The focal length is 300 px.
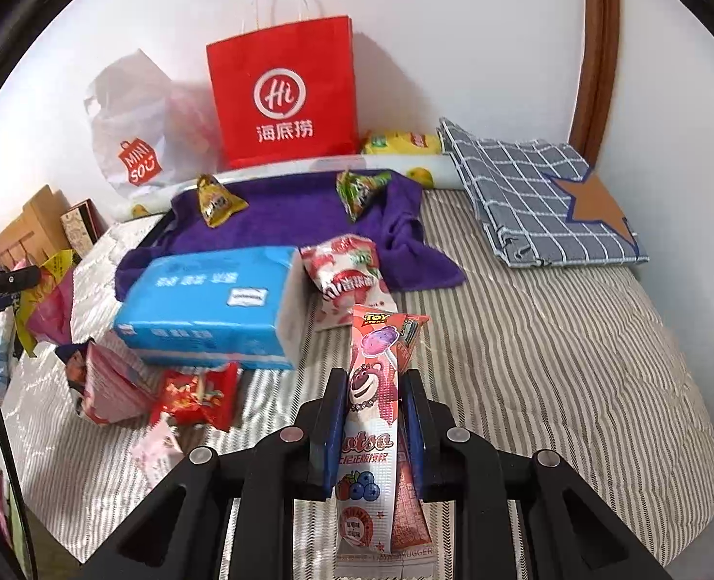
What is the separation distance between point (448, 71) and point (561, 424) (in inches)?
21.59

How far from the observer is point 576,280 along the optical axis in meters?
0.263

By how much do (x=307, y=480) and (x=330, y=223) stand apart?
31.4cm

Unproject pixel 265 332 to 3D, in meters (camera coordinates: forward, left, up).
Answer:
(0.176, 0.056, -0.026)

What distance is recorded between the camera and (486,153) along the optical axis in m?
0.402

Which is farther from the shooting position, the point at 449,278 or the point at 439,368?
the point at 449,278

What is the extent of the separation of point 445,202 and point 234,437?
374 millimetres

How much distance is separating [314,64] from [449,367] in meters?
0.420

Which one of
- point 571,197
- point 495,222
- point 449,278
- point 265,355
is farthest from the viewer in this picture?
point 571,197

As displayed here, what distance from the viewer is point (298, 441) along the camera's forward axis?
72 mm

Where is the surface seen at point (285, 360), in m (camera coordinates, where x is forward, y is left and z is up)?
(0.198, 0.049, -0.048)

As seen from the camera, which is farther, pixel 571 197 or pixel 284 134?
pixel 284 134

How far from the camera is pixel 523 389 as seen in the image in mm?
185

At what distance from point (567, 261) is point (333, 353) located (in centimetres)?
26.1

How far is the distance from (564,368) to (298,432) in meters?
0.218

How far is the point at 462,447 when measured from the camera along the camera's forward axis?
0.220 ft

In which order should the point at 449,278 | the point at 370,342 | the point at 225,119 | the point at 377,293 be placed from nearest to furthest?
the point at 370,342, the point at 377,293, the point at 449,278, the point at 225,119

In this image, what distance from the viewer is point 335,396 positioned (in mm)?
92

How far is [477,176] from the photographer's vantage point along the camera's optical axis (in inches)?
12.68

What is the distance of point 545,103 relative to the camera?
41.8 cm

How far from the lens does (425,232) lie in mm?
336

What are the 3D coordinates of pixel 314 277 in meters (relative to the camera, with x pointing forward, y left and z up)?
(0.241, 0.035, 0.010)
